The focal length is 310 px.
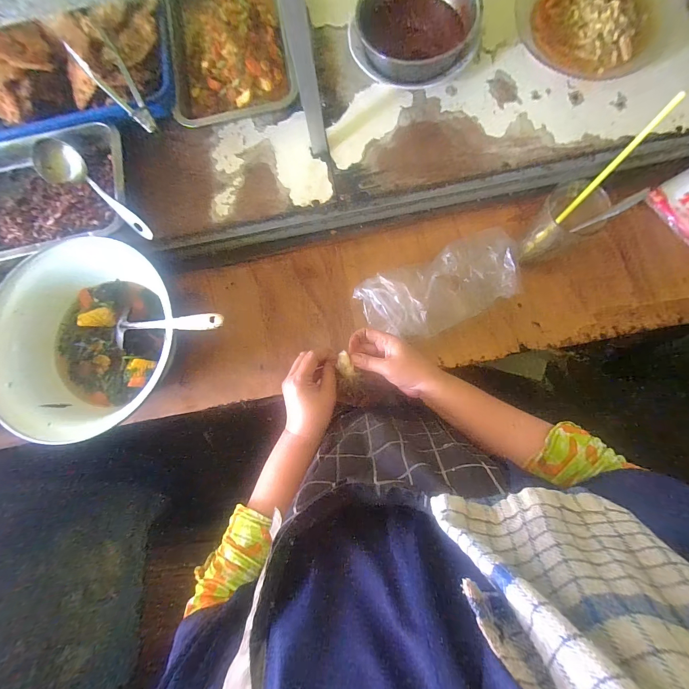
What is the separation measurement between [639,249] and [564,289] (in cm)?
13.1

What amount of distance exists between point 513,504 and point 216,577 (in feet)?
1.036

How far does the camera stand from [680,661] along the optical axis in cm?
11.3

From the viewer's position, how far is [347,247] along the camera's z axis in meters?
0.536

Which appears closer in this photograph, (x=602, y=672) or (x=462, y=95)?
(x=602, y=672)

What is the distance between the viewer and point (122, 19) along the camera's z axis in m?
0.494

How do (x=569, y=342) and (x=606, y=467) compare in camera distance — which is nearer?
(x=606, y=467)

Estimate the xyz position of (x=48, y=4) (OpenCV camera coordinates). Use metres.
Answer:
(-0.273, -0.313, 0.290)

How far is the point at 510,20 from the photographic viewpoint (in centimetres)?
50.1

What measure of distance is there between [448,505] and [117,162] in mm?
645

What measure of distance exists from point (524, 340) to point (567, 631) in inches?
17.13

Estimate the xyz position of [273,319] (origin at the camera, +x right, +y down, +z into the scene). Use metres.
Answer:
(-0.121, -0.042, 0.535)

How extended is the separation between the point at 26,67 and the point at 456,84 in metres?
0.682

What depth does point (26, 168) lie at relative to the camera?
0.536 metres

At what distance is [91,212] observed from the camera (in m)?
0.487

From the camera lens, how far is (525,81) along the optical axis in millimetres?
503

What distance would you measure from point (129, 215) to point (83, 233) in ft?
0.272

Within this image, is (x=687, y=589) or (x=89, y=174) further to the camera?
(x=89, y=174)

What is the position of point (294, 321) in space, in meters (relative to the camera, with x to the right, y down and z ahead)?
(-0.084, -0.039, 0.532)

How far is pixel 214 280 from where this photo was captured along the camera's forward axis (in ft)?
1.673

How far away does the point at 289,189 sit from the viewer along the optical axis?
50.7cm

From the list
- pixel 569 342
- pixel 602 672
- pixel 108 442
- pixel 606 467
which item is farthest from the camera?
pixel 569 342

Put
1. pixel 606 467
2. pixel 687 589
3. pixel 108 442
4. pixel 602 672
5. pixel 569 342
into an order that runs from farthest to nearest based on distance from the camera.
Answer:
pixel 569 342, pixel 108 442, pixel 606 467, pixel 687 589, pixel 602 672
